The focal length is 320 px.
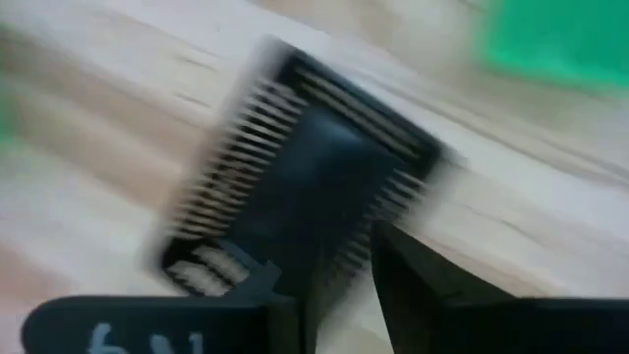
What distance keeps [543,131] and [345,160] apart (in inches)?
4.96

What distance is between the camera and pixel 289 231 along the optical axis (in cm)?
21.0

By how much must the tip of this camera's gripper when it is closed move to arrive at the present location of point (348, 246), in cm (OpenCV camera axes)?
(0.9, 2.5, 10.0)

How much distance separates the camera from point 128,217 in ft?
0.81

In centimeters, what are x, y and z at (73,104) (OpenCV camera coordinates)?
(-19.3, -5.9, 25.0)

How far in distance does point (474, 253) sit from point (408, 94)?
0.371 feet

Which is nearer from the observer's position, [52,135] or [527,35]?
[527,35]

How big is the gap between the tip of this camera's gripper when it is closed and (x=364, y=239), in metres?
0.10

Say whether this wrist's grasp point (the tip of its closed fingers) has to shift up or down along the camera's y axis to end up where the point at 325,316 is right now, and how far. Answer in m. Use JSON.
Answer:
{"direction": "down", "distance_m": 0.079}

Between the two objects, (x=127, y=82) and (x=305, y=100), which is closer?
(x=305, y=100)

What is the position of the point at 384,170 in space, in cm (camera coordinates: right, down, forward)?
(4.3, -0.6, 20.8)

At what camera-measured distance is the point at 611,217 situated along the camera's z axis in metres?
0.20

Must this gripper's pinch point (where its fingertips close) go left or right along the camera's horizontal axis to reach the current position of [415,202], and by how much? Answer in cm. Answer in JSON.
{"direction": "right", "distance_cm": 5.4}

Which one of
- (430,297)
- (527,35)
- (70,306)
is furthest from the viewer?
(527,35)

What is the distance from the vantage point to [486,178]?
0.21 metres

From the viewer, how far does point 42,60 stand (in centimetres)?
25.1

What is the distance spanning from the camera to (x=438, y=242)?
0.21m

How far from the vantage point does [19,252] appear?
267mm

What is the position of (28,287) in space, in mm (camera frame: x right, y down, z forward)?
(-244, 91, 267)

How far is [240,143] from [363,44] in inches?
4.26

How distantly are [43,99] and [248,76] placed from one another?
172 mm

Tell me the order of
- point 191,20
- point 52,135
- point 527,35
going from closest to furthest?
1. point 527,35
2. point 191,20
3. point 52,135

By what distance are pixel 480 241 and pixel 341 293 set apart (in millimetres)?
100

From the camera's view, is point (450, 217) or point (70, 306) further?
point (450, 217)

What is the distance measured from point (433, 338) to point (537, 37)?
0.702 feet

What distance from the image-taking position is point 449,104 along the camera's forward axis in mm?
208

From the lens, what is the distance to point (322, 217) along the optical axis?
209mm
